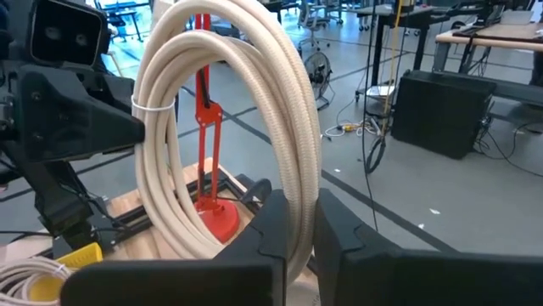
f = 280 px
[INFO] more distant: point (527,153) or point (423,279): Point (527,153).
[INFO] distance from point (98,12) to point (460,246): 189.2 centimetres.
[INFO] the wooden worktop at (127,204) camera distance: 76.5 centimetres.
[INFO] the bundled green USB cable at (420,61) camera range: Can't see any bundled green USB cable.
